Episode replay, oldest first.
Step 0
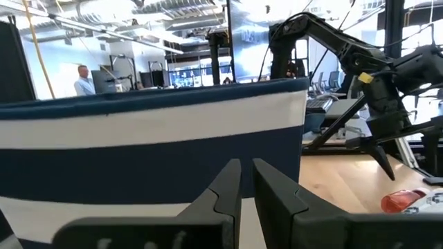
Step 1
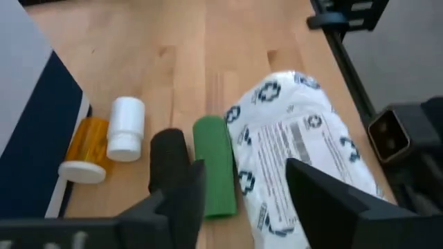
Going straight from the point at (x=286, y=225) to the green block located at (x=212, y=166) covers 84 mm.
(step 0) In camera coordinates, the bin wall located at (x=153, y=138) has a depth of 208 mm.
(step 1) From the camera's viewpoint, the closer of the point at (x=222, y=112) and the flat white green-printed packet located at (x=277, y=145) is the flat white green-printed packet located at (x=277, y=145).
